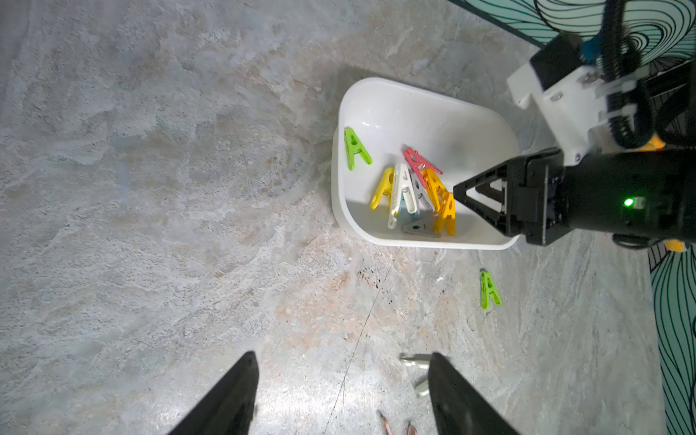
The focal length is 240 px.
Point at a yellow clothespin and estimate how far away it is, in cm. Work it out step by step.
Pixel: (388, 177)
Edge pixels: (377, 205), (393, 169)
Span in pixels = sqrt((393 - 377)**2 + (205 - 169)**2) = 39 px
Physical span ~ 5.2 cm
Distance = focal length * physical span / span in pixels = 240 * 5.2 / 39 = 32.0 cm
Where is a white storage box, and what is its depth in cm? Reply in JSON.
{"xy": [397, 116], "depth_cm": 31.3}
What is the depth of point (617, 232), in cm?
17.2
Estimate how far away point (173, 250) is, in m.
0.23
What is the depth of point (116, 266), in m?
0.22
